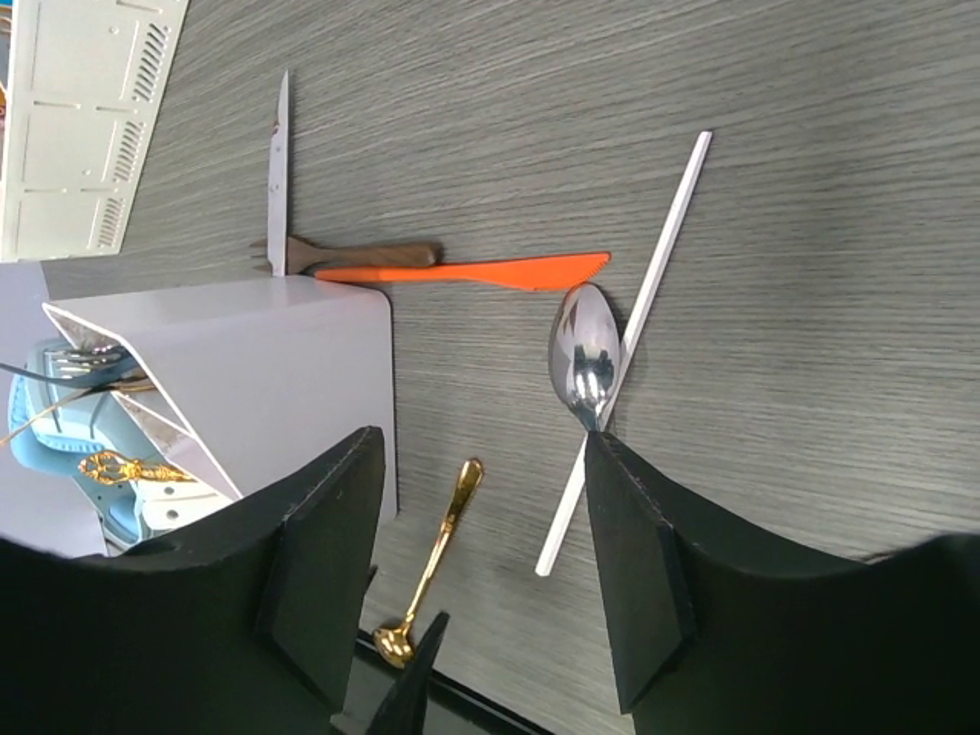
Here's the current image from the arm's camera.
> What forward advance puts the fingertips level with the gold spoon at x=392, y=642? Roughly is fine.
3 centimeters along the approach axis.
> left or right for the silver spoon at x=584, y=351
From what I can see, right.
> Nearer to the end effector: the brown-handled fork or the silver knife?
The brown-handled fork is nearest.
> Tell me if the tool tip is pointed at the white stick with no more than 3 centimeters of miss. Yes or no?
No.
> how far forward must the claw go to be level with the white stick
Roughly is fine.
I'd say 10 centimeters.
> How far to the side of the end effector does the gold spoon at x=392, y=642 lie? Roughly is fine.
My estimate is 6 centimeters left.
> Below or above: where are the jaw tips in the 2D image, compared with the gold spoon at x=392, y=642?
The jaw tips appear above the gold spoon at x=392, y=642 in the 2D image.
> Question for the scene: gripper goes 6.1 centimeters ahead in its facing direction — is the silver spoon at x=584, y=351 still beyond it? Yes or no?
Yes.
